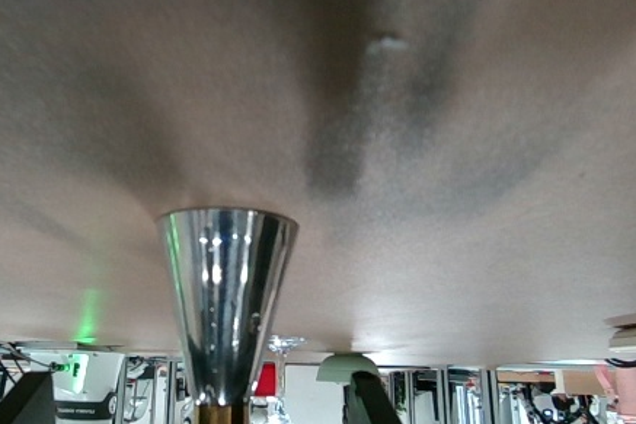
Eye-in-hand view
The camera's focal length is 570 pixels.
How far would the fingers have to move in a straight line to touch the jigger @ (229,254) (centimeters)? Just the number. -> 5.2
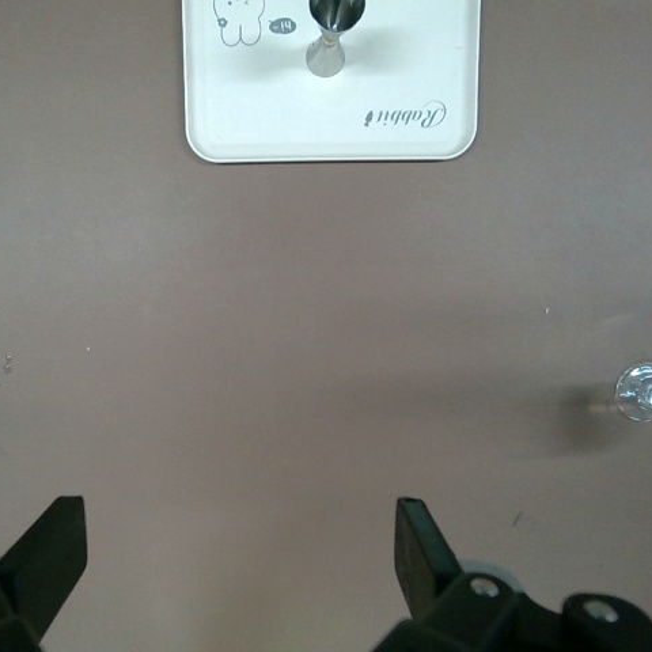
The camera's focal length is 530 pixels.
How far would the fingers have to move in a straight line to touch the jigger @ (337,26) (centimeters)? Just the number. -> 44.1
